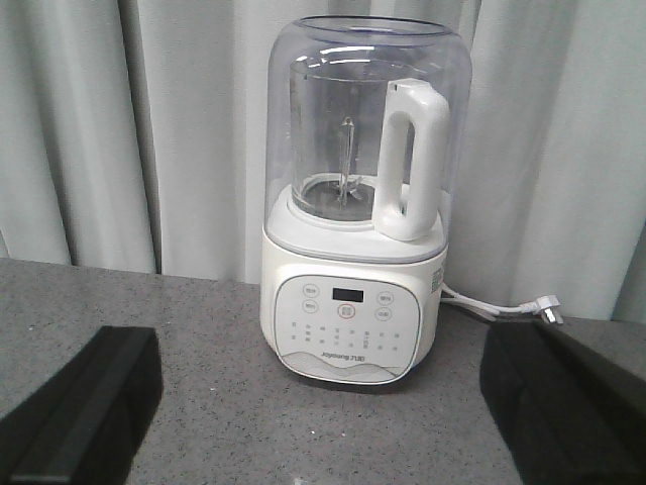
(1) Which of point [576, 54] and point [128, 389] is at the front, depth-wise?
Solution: point [128, 389]
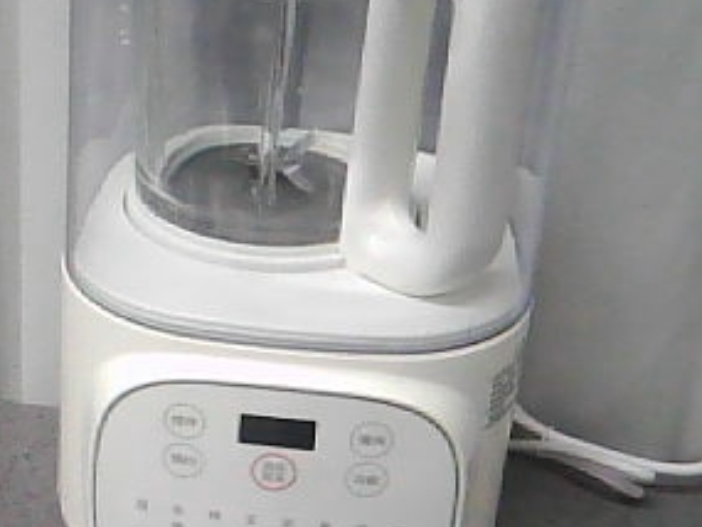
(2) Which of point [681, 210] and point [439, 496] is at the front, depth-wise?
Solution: point [439, 496]
